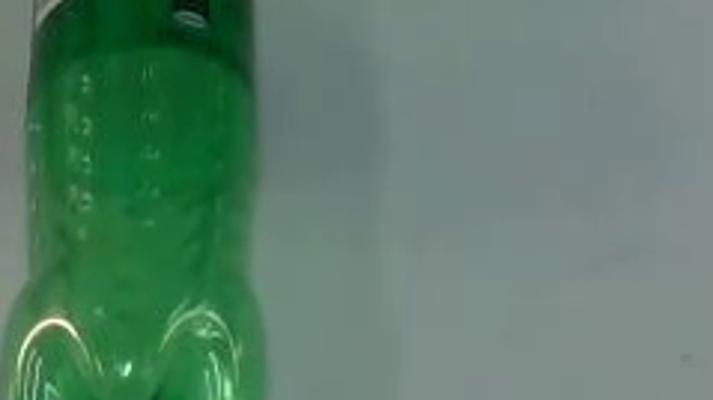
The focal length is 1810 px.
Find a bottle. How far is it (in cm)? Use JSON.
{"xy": [132, 344], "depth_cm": 40.7}
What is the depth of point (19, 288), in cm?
48.0
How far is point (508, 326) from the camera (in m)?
0.469
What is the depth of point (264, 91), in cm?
52.2
